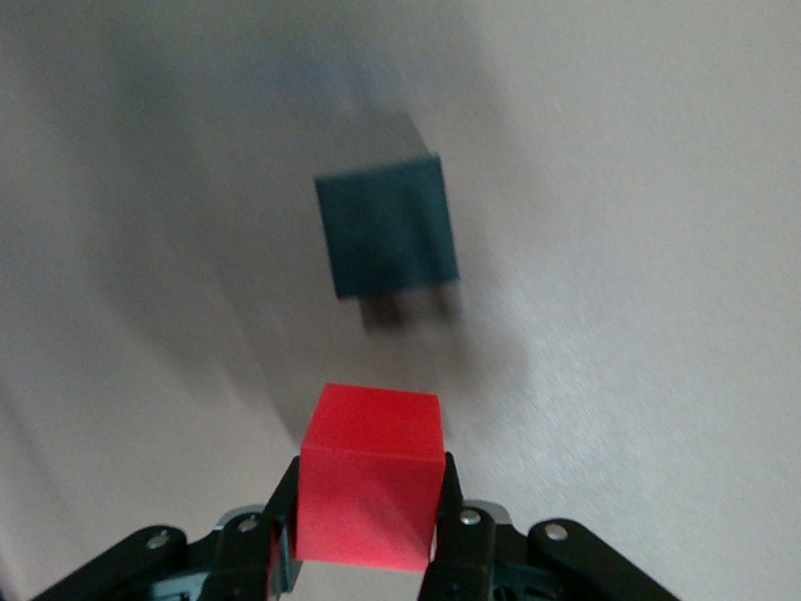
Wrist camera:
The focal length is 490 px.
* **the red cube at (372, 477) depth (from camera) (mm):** 119
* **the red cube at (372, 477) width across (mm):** 36
